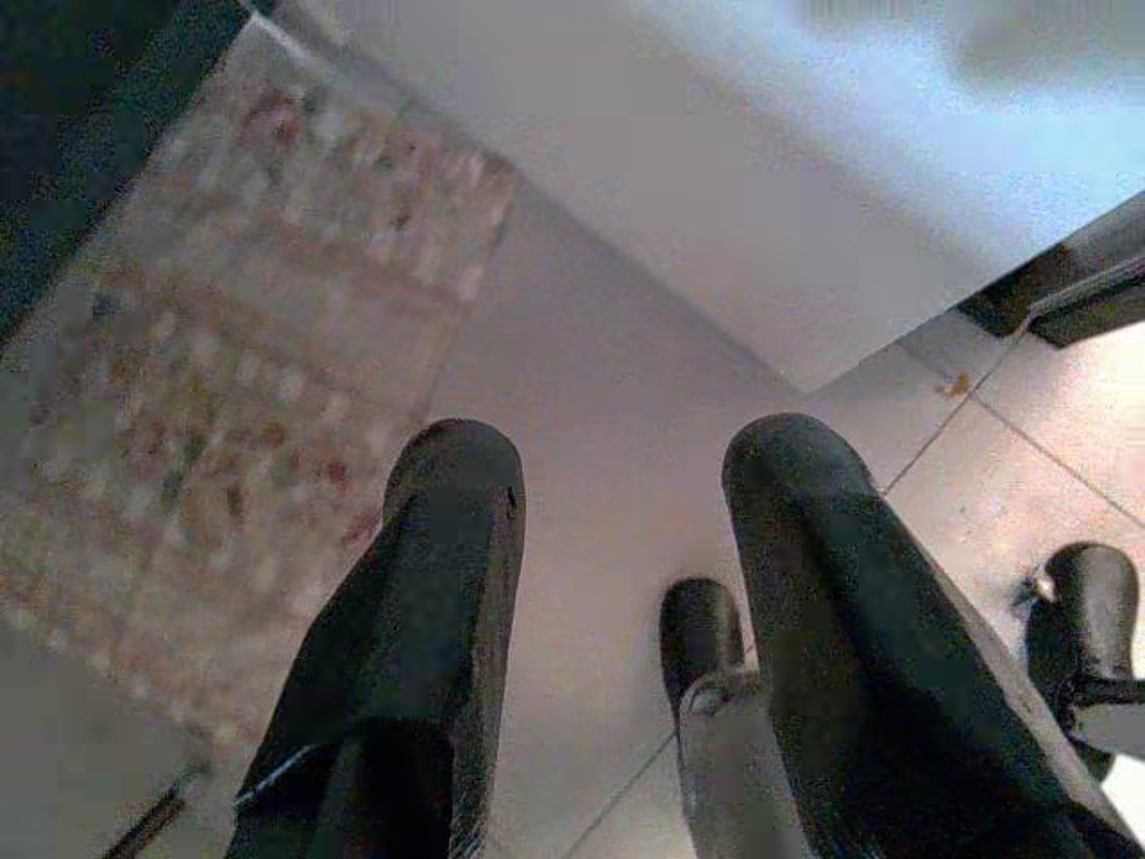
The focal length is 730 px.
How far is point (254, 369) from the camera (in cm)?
69.7
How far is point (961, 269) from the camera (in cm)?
24.3
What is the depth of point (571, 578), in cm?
64.5
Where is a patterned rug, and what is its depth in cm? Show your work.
Position in the image: (233, 358)
Endpoints: (66, 650), (393, 107)
Span in pixels = sqrt((393 - 66)**2 + (650 - 107)**2) = 634 px
Real span ~ 61.7 cm
Depth = focal length * real span / span in pixels = 730 * 61.7 / 634 = 71.0 cm
